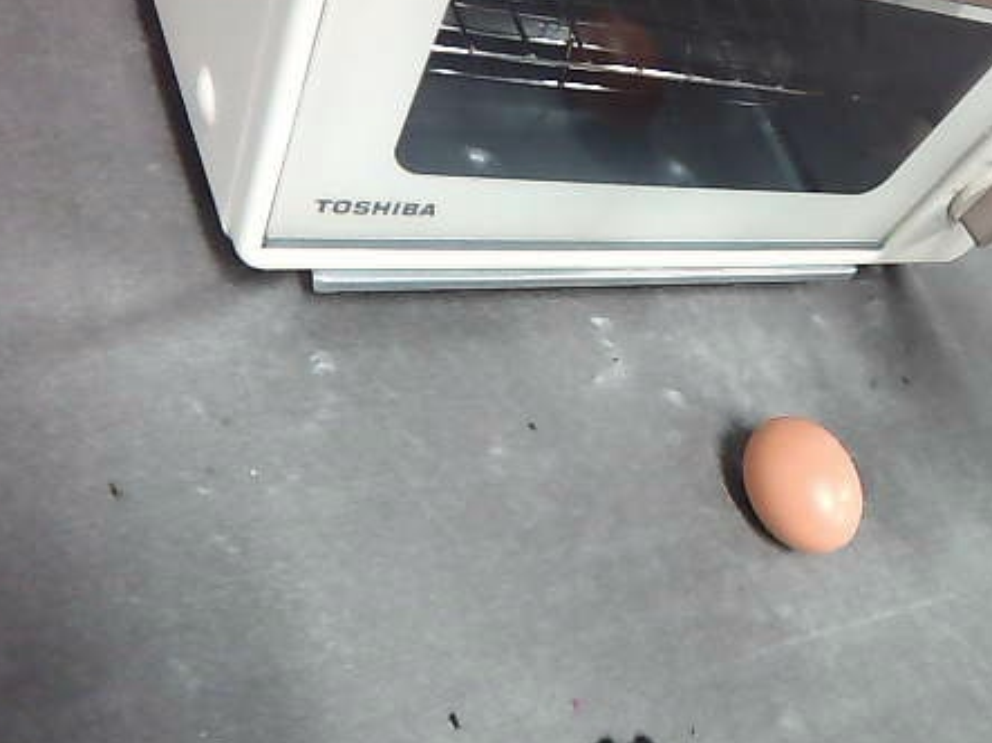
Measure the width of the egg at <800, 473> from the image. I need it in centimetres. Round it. ~5 cm
